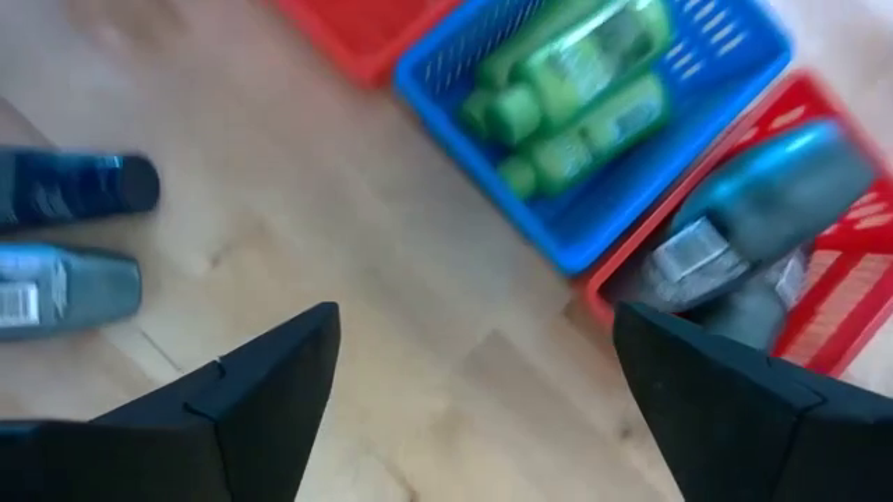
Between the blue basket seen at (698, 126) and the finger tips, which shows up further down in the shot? the finger tips
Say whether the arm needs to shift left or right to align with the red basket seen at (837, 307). right
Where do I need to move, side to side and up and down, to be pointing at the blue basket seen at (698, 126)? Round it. 11 cm right, 4 cm up
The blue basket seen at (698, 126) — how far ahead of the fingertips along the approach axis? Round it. 12 cm
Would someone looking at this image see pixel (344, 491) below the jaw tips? yes
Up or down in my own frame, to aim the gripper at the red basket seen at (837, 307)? down
